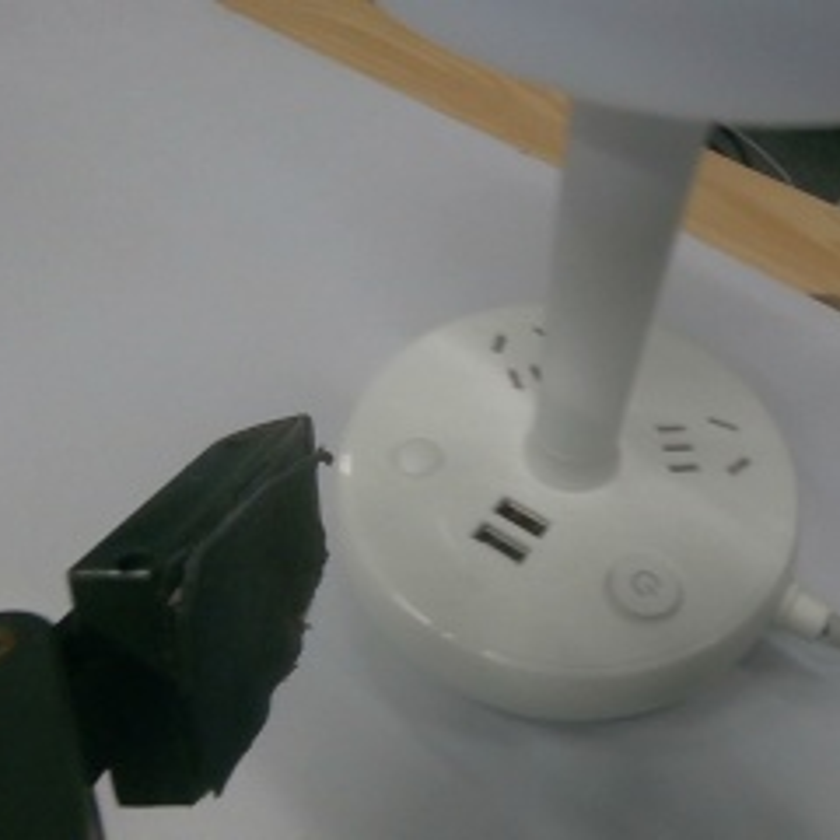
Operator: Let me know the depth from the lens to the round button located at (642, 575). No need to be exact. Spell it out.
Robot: Seventeen centimetres
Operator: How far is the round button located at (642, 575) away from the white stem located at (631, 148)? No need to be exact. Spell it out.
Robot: Nine centimetres
